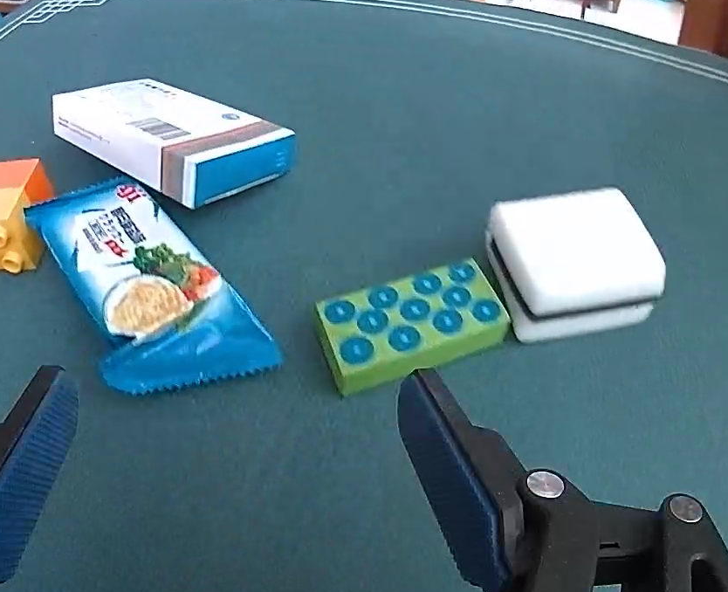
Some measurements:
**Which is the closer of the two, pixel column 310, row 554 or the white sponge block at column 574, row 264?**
pixel column 310, row 554

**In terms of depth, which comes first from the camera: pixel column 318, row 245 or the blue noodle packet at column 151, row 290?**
blue noodle packet at column 151, row 290

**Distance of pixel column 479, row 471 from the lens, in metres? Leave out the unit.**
0.085

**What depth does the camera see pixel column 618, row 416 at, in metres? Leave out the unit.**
0.169

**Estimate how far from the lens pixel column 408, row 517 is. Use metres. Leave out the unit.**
0.148

